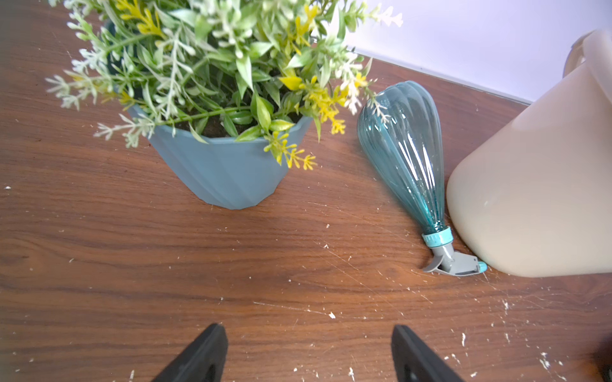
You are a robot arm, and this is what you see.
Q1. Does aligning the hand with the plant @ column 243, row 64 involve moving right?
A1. no

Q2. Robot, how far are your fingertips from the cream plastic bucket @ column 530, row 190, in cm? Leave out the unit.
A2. 24.9

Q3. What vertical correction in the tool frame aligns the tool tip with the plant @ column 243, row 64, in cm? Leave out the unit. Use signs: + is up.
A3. 9.7

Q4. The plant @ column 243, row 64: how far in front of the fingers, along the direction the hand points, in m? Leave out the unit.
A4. 0.049

